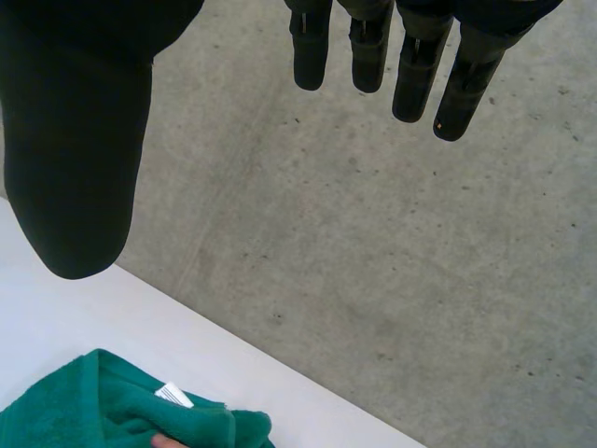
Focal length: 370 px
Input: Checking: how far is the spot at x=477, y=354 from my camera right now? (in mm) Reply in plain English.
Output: In this image, the depth of the spot at x=477, y=354 is roughly 638 millimetres.
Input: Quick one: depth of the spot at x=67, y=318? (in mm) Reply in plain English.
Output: The spot at x=67, y=318 sits 538 millimetres from the camera.
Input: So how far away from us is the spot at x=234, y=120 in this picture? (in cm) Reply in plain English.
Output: Relative to the camera, the spot at x=234, y=120 sits at a depth of 70.3 centimetres.
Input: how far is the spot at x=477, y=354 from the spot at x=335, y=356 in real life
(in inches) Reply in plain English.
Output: distance from the spot at x=335, y=356 to the spot at x=477, y=354 is roughly 9.8 inches
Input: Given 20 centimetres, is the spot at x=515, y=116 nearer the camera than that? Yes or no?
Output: No
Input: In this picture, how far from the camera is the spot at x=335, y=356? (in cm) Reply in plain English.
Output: In this image, the depth of the spot at x=335, y=356 is roughly 68.7 centimetres.
